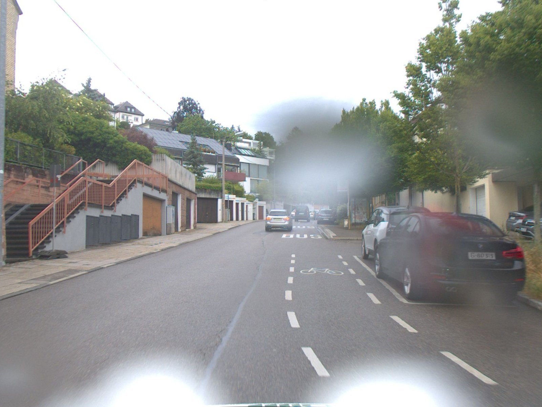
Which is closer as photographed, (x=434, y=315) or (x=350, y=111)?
(x=434, y=315)

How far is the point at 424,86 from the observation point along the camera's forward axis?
18549 mm

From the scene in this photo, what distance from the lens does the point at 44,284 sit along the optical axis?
36.7 ft

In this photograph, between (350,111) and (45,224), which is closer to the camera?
(45,224)

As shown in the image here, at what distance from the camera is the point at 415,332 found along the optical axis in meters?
6.81

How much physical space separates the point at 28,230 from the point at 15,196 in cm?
321

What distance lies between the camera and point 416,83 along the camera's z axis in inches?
701

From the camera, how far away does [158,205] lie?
3030 cm

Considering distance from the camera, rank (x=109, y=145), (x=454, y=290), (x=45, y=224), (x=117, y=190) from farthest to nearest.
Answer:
1. (x=109, y=145)
2. (x=117, y=190)
3. (x=45, y=224)
4. (x=454, y=290)

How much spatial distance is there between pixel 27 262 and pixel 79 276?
3042 mm

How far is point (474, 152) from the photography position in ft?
38.5

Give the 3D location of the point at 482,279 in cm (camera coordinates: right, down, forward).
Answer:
(307, 105, 799)

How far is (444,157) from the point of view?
58.1 feet

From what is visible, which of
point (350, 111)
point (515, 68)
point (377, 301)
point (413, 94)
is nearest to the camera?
point (377, 301)

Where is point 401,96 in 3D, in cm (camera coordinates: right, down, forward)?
(438, -341, 1841)

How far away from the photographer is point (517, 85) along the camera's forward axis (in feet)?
40.2

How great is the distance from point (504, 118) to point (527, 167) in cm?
119

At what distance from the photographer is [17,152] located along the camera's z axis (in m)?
20.6

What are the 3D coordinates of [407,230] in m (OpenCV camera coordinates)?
(2.58, 0.48, 10.40)

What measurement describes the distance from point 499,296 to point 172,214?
24826mm

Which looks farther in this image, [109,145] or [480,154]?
[109,145]

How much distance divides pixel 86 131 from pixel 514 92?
2574 centimetres

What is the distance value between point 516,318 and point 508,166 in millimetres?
4549
